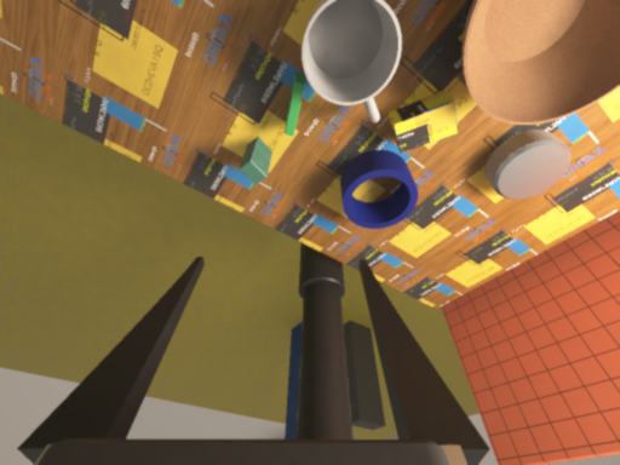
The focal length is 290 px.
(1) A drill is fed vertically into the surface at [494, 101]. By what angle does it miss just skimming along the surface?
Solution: 26°.
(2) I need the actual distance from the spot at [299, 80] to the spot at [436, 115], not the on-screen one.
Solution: 14.9cm.
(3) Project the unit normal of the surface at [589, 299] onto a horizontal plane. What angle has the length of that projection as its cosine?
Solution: 0°.
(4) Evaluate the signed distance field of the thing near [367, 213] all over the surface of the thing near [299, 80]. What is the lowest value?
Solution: 8.8cm.
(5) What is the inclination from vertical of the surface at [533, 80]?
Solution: 39°.
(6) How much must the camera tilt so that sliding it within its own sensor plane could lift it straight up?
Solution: 47°.
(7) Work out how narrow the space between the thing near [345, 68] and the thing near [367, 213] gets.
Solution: 5.6cm.
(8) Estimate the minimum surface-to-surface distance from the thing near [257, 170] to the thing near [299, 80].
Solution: 4.0cm.
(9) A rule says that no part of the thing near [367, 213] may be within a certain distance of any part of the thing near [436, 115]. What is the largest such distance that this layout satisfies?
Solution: 1.5cm.
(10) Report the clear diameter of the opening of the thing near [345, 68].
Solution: 7.7cm.
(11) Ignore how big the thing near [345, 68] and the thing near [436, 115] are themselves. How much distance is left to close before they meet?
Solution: 2.2cm.
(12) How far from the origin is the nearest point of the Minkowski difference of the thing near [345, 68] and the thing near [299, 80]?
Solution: 1.2cm.
